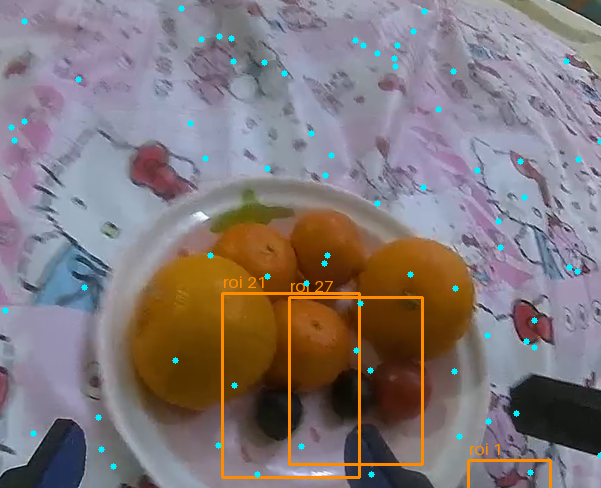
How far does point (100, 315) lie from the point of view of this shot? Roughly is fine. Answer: 165 mm
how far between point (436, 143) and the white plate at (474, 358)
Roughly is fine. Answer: 195 mm
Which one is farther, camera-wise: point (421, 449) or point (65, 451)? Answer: Point (421, 449)
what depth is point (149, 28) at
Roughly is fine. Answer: 347 mm
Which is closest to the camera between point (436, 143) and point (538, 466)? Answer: Point (538, 466)
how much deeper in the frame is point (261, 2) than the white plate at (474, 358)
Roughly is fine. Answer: 225 mm
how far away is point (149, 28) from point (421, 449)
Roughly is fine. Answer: 393 mm
